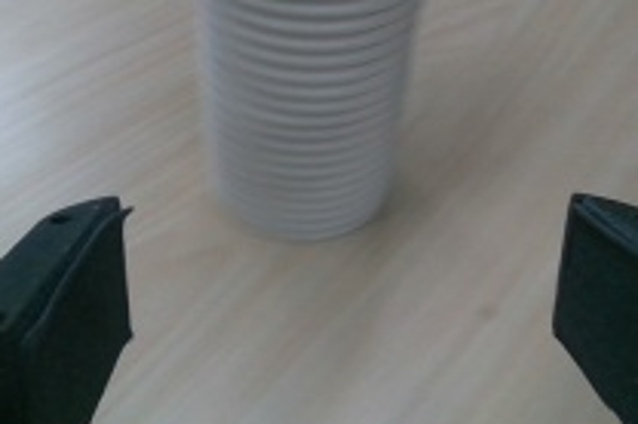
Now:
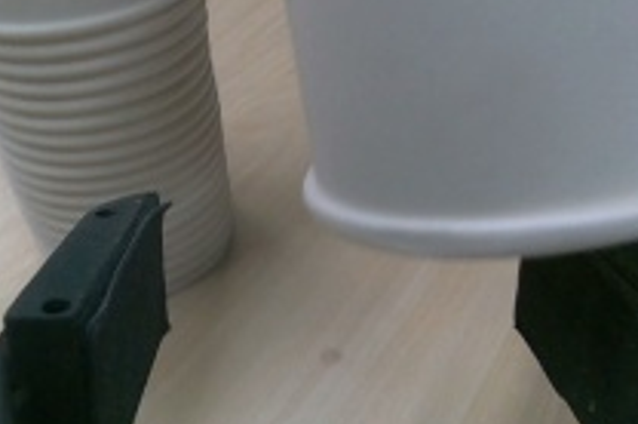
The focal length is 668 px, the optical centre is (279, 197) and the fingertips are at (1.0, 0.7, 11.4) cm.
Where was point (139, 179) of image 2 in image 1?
[338, 133]
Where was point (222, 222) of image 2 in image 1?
[386, 177]
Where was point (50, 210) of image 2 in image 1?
[240, 149]
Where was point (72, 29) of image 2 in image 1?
out of view
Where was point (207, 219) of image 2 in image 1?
[379, 174]
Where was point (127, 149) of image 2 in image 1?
[336, 104]
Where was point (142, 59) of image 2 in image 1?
[372, 28]
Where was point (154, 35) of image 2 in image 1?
[388, 7]
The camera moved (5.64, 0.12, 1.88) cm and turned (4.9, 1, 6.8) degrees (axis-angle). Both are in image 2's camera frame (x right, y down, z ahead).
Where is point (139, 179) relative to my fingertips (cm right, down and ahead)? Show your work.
Match in image 1: (338, 133)
Lens distortion: small
With the camera's turn undone = (338, 133) rotated by (-4.9, -1, -6.8) degrees = (321, 184)
Shift in x = 321 - 139 = 182 px
Pixels from centre = 321 - 279 = 42 px
Depth = (focal length × move right - pixels from centre × move ahead) / shift = (668 × 5.64 - 42 × 1.88) / 182 = (3767.52 - 78.96) / 182 = 3688.56 / 182 = 20.3 cm
Right of the camera = (x - centre x) × depth / focal length = (139 - 279) × 20.3 / 668 = -4.3 cm
Down from the camera = (y - centre y) × depth / focal length = (179 - 197) × 20.3 / 668 = -0.5 cm
Offset = (right, down, depth) - fingertips = (-4.3, -0.5, 20.3) - (1.0, 0.7, 11.4) = (-5.3, -1.2, 8.9) cm
Between the fingers? no
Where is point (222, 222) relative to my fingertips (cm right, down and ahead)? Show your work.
Match in image 1: (386, 177)
Lens distortion: small
With the camera's turn undone = (386, 177) rotated by (-4.9, -1, -6.8) degrees = (374, 222)
Shift in x = 374 - 222 = 152 px
Pixels from centre = 374 - 279 = 95 px
Depth = (focal length × move right - pixels from centre × move ahead) / shift = (668 × 5.64 - 95 × 1.88) / 152 = (3767.52 - 178.6) / 152 = 3588.92 / 152 = 23.6 cm
Right of the camera = (x - centre x) × depth / focal length = (222 - 279) × 23.6 / 668 = -2.0 cm
Down from the camera = (y - centre y) × depth / focal length = (222 - 197) × 23.6 / 668 = 0.9 cm
Offset = (right, down, depth) - fingertips = (-2.0, 0.9, 23.6) - (1.0, 0.7, 11.4) = (-3.0, 0.2, 12.2) cm
Between the fingers? no
